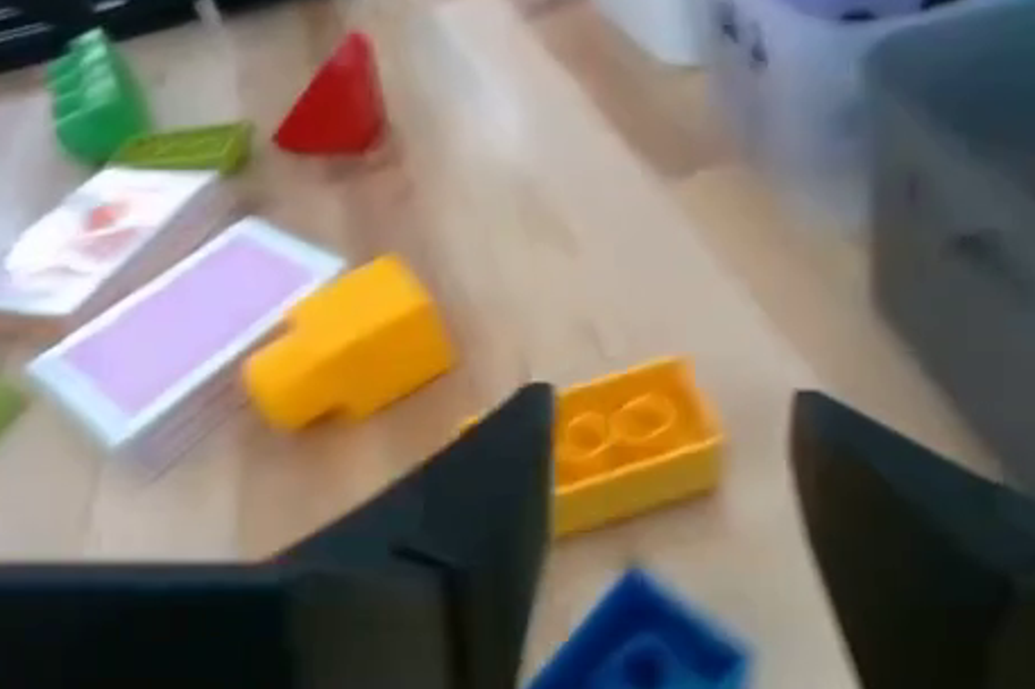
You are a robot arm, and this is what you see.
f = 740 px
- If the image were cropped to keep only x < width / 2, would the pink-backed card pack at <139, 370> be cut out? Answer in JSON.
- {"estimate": "no"}
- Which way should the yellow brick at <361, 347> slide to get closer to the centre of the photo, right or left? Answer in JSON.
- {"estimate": "right"}
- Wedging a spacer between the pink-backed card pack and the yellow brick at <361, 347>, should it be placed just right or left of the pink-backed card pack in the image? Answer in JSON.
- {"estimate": "right"}
